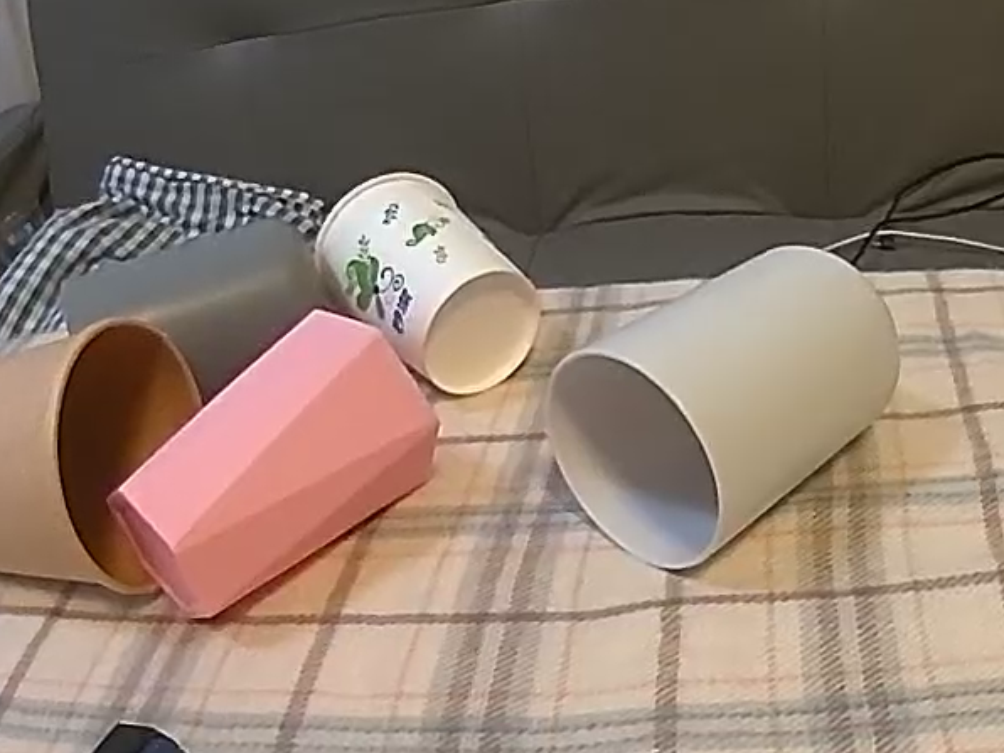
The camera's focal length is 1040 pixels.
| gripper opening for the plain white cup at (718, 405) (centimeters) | 6.7 |
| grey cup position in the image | (204, 304) |
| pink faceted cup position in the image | (280, 464) |
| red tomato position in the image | No red tomato in this image. |
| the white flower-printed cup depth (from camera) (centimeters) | 37.7 |
